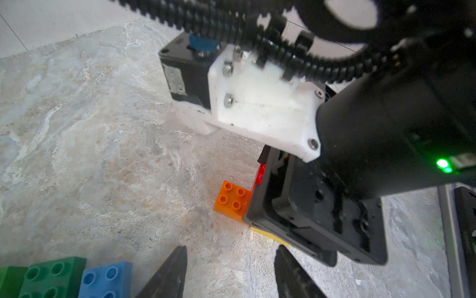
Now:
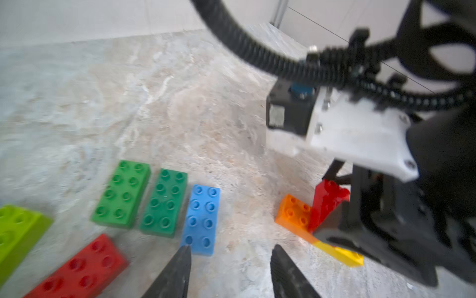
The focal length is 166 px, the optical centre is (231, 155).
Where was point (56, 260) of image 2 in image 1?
out of view
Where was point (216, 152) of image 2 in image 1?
[127, 199]
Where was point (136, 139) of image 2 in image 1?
[1, 221]
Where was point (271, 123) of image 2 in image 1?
moved
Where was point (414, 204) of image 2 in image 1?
moved
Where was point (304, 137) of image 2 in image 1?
moved
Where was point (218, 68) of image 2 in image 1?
[125, 79]
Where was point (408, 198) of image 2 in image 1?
moved
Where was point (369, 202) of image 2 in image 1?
moved
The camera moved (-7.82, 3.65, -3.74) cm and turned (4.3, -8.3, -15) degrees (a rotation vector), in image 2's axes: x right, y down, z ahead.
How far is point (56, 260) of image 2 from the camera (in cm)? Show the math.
In image 1: out of view, so can't triangulate
Depth by eye ≈ 14.3 cm
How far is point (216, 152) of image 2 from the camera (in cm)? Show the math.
In image 1: (127, 199)
Lens distortion: small
Without the rotation = (127, 199) rotated by (-4.3, 8.3, 15) degrees = (148, 185)
Parallax in x = 148 - 216 = -68 px
Pixels from centre = 148 - 231 = -83 px
Depth = (focal length * move right - pixels from centre * move ahead) / parallax = (166 * (-7.82) - (-83) * (-3.74)) / (-68) = (-1298.12 - 310.42) / (-68) = -1608.54 / (-68) = 23.7 cm
